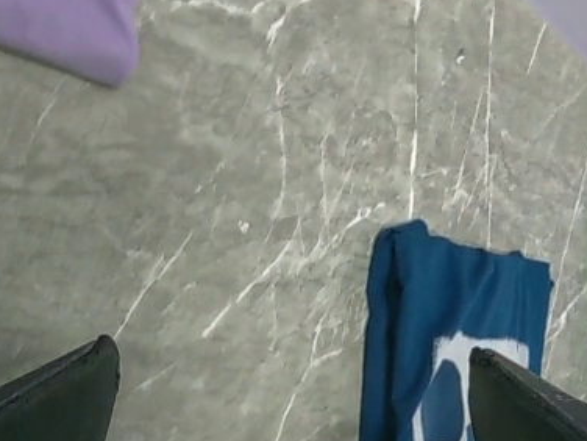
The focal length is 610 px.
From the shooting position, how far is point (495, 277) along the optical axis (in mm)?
475

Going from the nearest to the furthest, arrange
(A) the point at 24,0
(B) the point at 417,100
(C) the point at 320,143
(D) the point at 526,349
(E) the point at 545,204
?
(A) the point at 24,0 → (C) the point at 320,143 → (B) the point at 417,100 → (D) the point at 526,349 → (E) the point at 545,204

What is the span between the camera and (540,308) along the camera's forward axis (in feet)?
1.754

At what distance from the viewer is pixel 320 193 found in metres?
0.396

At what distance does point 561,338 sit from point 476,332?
210 millimetres

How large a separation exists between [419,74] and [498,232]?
162mm

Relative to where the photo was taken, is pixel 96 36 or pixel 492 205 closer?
pixel 96 36

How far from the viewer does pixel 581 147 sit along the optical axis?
2.107ft

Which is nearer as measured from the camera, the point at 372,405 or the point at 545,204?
the point at 372,405

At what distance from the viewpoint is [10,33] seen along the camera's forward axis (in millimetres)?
265

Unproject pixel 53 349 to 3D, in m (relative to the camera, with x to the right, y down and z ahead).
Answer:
(-0.111, 0.060, 0.282)

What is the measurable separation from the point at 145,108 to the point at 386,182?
18.6 cm

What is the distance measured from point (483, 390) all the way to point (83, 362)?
3.42 inches

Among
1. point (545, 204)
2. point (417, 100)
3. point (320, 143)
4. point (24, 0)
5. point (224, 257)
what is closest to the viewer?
point (24, 0)

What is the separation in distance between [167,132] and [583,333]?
520 millimetres

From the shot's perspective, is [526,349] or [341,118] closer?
[341,118]

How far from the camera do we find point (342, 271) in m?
0.406

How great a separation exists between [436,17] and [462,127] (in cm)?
8.6

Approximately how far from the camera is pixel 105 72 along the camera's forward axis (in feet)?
0.962

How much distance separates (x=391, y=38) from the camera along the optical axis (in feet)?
1.461

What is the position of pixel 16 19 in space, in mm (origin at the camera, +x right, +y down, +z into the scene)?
(-114, -82, 263)

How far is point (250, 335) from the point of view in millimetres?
355

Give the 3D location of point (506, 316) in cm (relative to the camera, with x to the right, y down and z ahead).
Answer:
(17.4, 7.8, 48.6)
